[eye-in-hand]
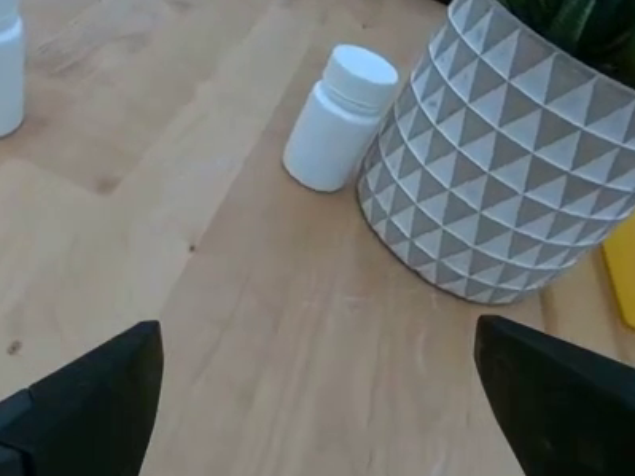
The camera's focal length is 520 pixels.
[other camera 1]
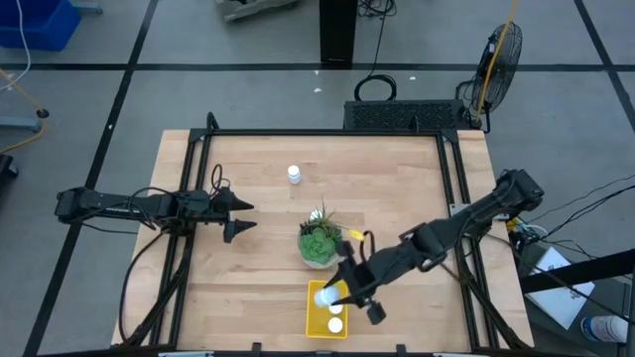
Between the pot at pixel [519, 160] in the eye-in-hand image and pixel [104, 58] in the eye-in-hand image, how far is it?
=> 23.8 centimeters
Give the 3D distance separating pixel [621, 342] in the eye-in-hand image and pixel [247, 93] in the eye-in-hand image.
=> 27.1 centimeters
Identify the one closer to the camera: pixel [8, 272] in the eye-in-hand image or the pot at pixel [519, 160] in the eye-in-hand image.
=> pixel [8, 272] in the eye-in-hand image
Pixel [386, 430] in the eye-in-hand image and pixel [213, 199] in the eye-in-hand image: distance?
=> 13.4 centimeters
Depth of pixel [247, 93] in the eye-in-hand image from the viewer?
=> 33.5 centimeters
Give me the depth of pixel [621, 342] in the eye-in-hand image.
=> 31.3 centimeters
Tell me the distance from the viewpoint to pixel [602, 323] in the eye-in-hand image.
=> 31.9 centimeters
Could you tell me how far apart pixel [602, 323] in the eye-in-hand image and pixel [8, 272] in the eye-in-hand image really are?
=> 31.6 centimeters
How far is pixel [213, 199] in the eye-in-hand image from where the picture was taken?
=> 25.7 centimeters
